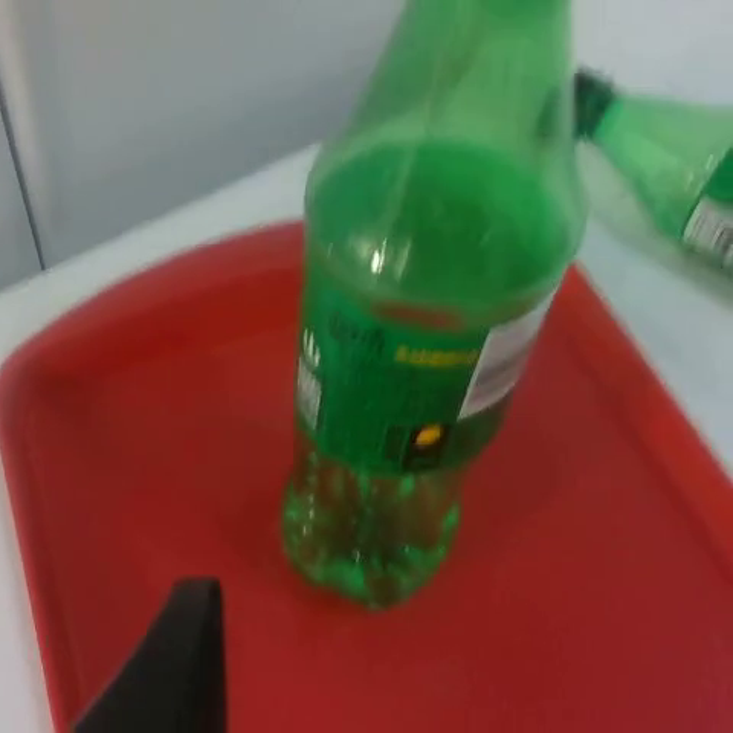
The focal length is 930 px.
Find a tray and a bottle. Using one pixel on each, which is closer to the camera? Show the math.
Tray: at (574, 611), depth ≈ 32.8 cm
Bottle: at (446, 214), depth ≈ 19.0 cm
Compare the depths: 19.0 < 32.8
Answer: bottle
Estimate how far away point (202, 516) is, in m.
0.348
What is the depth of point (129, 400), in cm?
37.9
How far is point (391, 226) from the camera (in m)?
0.194
